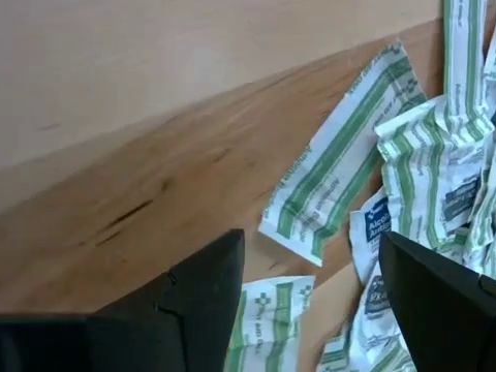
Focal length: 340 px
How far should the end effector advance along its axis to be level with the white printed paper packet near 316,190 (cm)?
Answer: 1.1
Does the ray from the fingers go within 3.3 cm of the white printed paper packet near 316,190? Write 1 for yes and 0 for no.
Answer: 1
